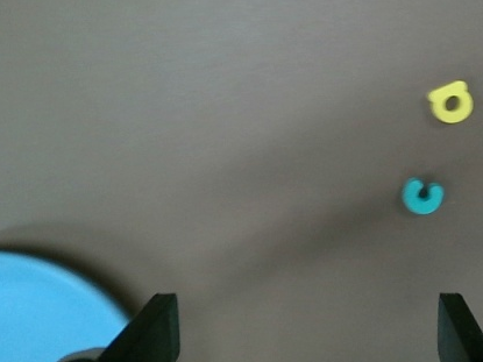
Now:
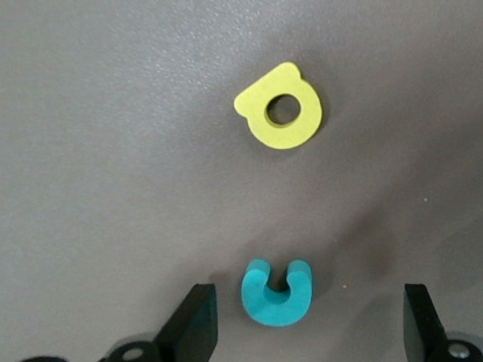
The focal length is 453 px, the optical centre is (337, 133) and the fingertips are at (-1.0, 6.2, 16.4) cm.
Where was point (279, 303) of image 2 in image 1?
[423, 201]
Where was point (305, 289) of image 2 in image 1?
[438, 197]
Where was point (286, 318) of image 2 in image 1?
[426, 209]
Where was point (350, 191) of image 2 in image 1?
[473, 151]
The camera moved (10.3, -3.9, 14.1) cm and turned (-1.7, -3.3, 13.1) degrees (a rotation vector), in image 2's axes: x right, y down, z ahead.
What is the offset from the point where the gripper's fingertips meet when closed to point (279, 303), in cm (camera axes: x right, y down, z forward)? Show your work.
Same point in image 1: (423, 201)
Lens distortion: small
Corrected for the turn = (423, 201) rotated by (1.7, 3.3, -13.1) degrees = (462, 164)
Parallax in x = 462 - 279 = 183 px
Pixels from centre = 462 - 337 = 125 px
Depth = (focal length × move right - pixels from centre × move ahead) / parallax = (453 × 10.3 - 125 × 14.1) / 183 = (4665.9 - 1762.5) / 183 = 2903.4 / 183 = 15.9 cm
Right of the camera = (x - centre x) × depth / focal length = (279 - 337) × 15.9 / 453 = -2.0 cm
Down from the camera = (y - centre y) × depth / focal length = (303 - 133) × 15.9 / 453 = 6.0 cm
From the fingertips = (right, down, depth) - fingertips = (-2.0, 6.0, 15.9) - (-1.0, 6.2, 16.4) = (-1.0, -0.2, -0.5) cm
If I closed now, would that point be between the fingertips? yes
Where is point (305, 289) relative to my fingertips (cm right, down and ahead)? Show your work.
Same point in image 1: (438, 197)
Lens distortion: small
Corrected for the turn = (438, 197) rotated by (1.7, 3.3, -13.1) degrees = (476, 157)
Parallax in x = 476 - 305 = 171 px
Pixels from centre = 476 - 337 = 139 px
Depth = (focal length × move right - pixels from centre × move ahead) / parallax = (453 × 10.3 - 139 × 14.1) / 171 = (4665.9 - 1959.9) / 171 = 2706 / 171 = 15.8 cm
Right of the camera = (x - centre x) × depth / focal length = (305 - 337) × 15.8 / 453 = -1.1 cm
Down from the camera = (y - centre y) × depth / focal length = (289 - 133) × 15.8 / 453 = 5.4 cm
From the fingertips = (right, down, depth) - fingertips = (-1.1, 5.4, 15.8) - (-1.0, 6.2, 16.4) = (-0.1, -0.8, -0.6) cm
If I closed now, would that point be between the fingertips? yes
